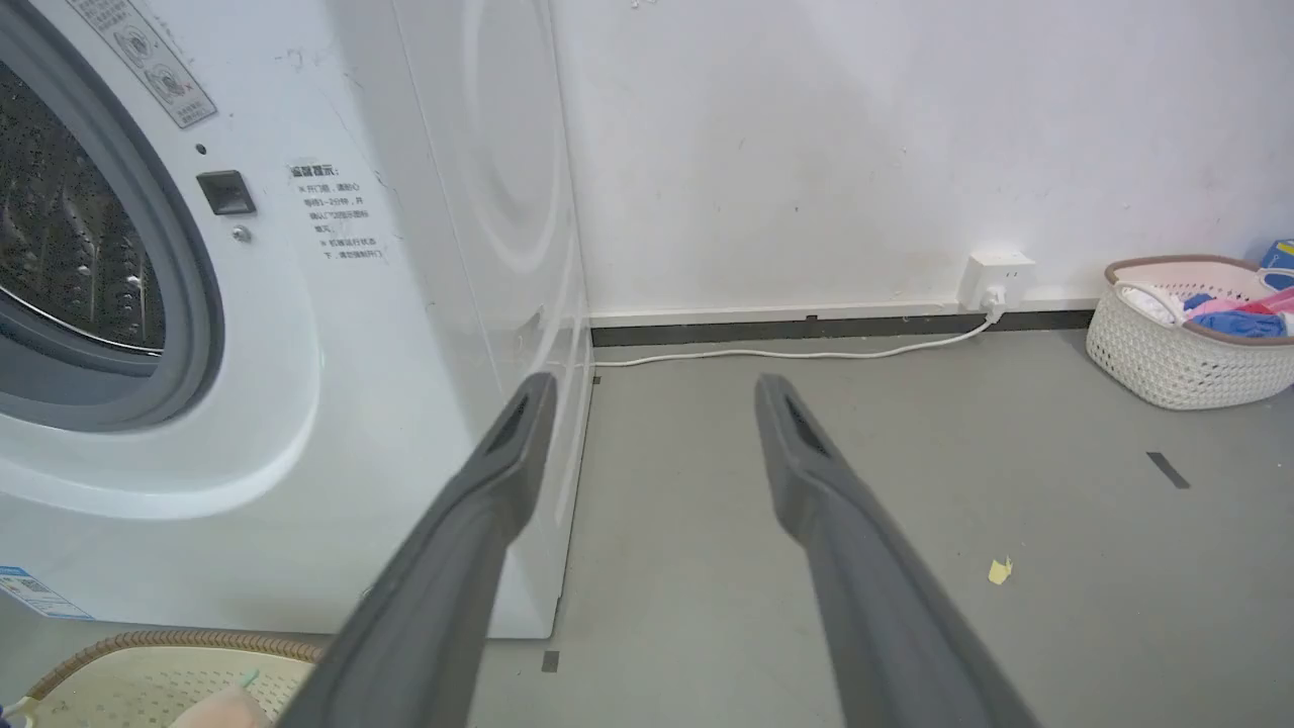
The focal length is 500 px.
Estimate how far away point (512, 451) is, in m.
0.09
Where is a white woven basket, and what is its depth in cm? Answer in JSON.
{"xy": [1193, 367], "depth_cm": 66.0}
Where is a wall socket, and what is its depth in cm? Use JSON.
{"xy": [995, 269], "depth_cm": 79.4}
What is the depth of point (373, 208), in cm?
22.9
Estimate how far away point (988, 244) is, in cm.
79.6
